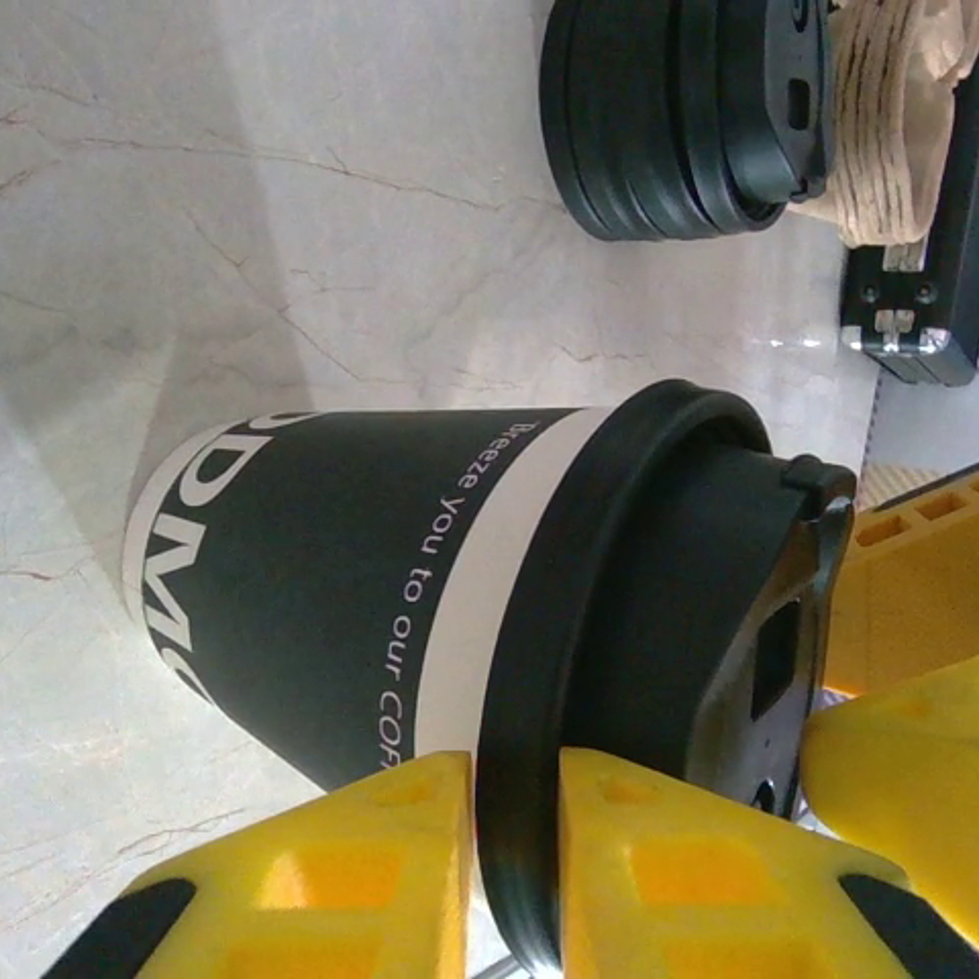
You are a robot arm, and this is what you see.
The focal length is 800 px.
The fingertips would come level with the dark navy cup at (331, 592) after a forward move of 3 cm.
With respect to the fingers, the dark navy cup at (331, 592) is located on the left.
